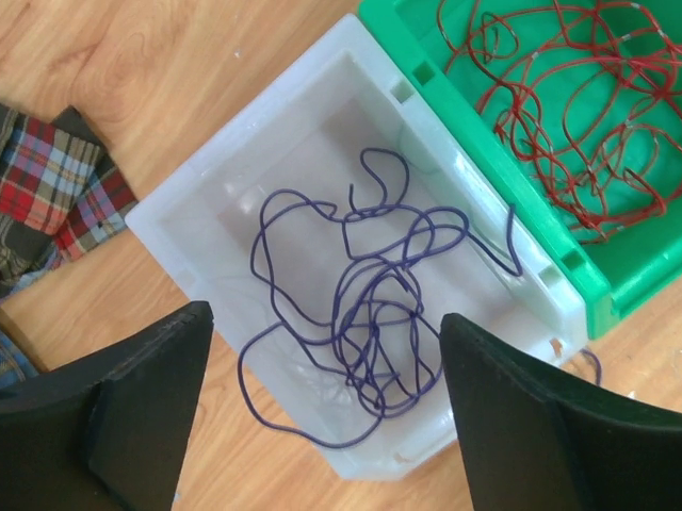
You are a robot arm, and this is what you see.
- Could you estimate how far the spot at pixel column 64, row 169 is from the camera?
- 0.246 meters
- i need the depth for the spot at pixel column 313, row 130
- 0.246 meters
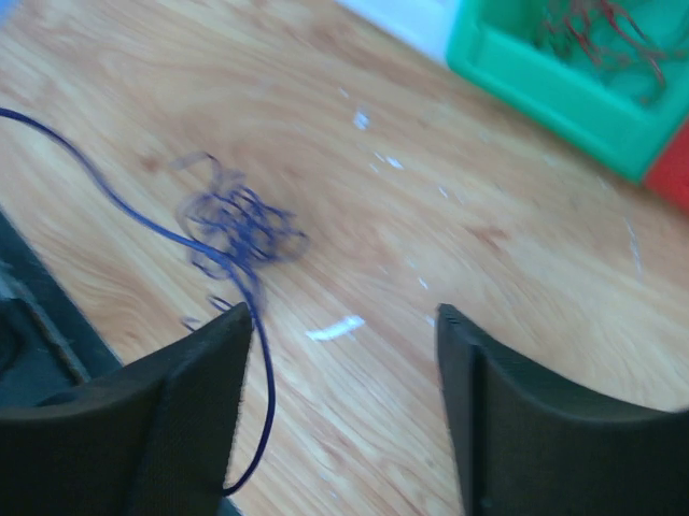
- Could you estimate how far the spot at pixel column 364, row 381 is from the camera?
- 0.251 meters
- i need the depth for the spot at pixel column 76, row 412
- 0.065 meters
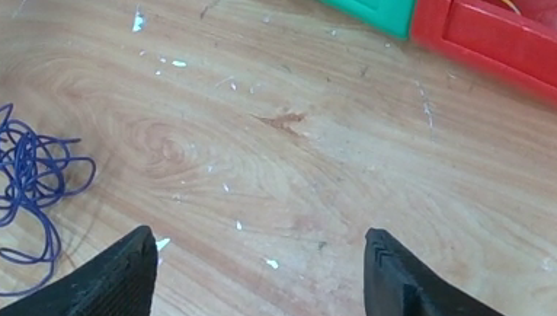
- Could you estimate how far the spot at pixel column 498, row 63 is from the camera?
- 0.252 meters
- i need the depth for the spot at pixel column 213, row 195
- 0.318 meters
